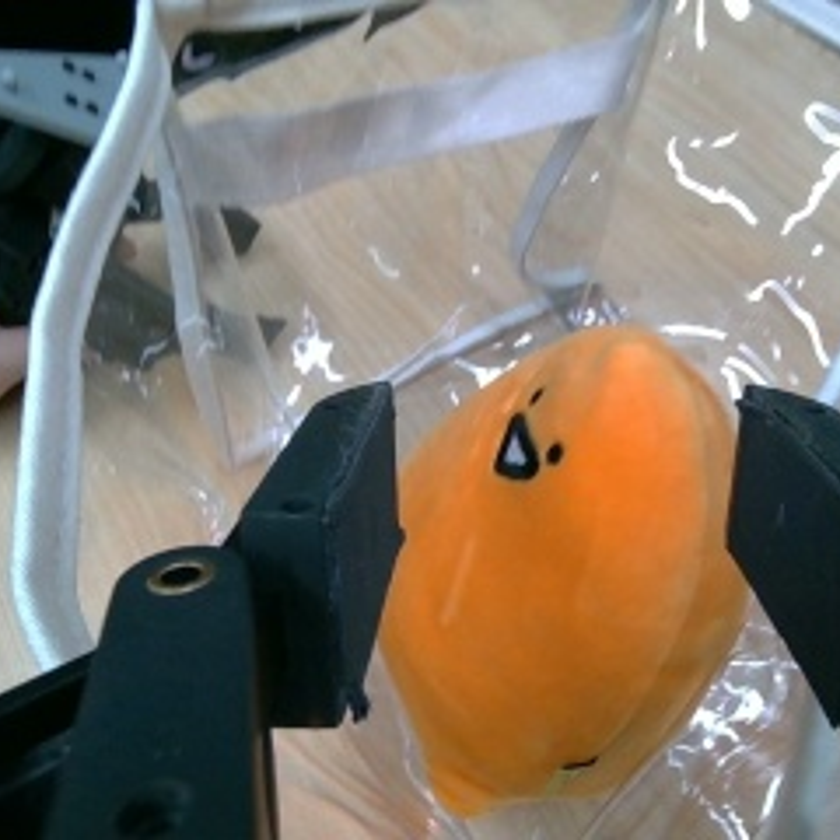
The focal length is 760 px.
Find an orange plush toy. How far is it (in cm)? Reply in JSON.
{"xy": [561, 621], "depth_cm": 18.1}
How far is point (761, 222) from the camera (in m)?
0.411
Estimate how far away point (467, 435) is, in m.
0.219
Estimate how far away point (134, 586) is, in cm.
6.7
